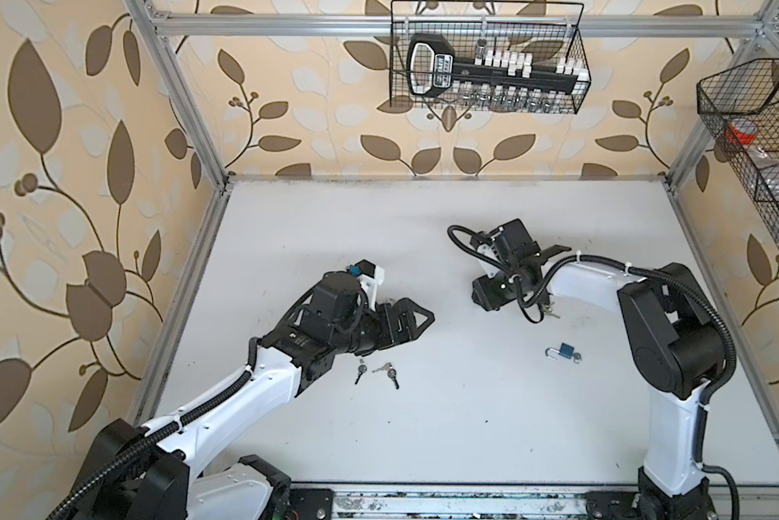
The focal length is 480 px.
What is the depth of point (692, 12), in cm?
93.3
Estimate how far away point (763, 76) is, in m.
0.950
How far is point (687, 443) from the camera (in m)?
0.593
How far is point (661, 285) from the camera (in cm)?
58.7
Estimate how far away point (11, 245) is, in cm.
64.3
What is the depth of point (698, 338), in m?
0.536
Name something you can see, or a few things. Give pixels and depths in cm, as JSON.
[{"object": "blue padlock", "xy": [563, 352], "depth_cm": 92.7}, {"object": "back wire basket", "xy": [482, 56], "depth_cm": 83.4}, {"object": "red object in basket", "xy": [742, 130], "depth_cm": 90.0}, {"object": "black tool set in basket", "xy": [433, 67], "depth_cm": 86.0}]
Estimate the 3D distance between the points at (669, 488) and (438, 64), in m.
0.733
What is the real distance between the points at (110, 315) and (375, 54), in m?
0.702
